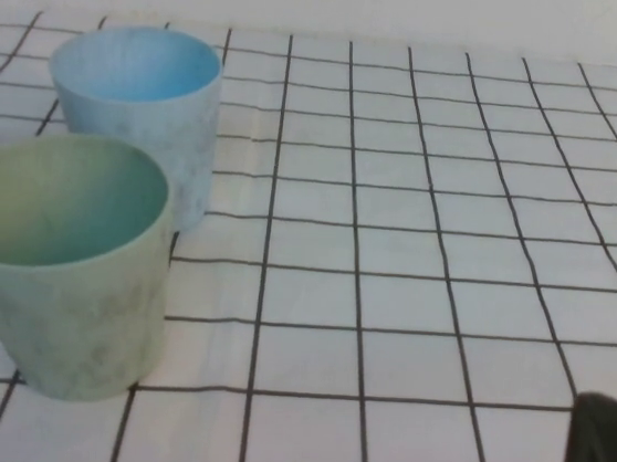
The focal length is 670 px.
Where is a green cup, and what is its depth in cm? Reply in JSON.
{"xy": [79, 265], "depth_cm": 21.3}
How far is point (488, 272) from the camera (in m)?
0.36
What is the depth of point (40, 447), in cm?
25.8
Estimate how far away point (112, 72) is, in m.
0.34
